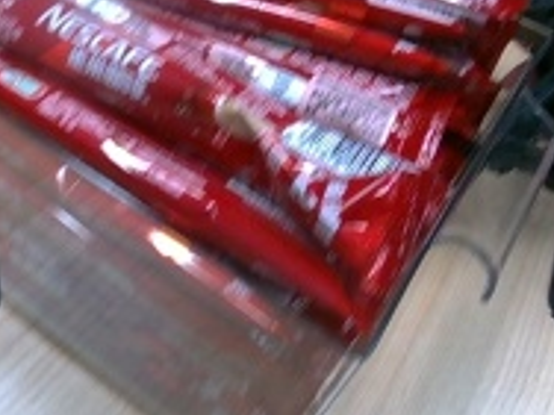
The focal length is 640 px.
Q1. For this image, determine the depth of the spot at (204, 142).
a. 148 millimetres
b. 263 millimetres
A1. a. 148 millimetres

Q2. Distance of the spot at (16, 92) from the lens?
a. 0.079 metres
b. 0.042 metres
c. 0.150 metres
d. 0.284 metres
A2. c. 0.150 metres

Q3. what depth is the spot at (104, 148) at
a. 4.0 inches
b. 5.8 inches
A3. b. 5.8 inches

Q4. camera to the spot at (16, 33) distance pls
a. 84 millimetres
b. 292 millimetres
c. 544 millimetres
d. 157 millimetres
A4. d. 157 millimetres

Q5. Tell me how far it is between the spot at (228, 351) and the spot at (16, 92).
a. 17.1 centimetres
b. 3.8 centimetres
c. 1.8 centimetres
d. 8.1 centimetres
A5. d. 8.1 centimetres

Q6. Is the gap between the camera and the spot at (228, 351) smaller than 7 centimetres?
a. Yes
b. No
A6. b. No

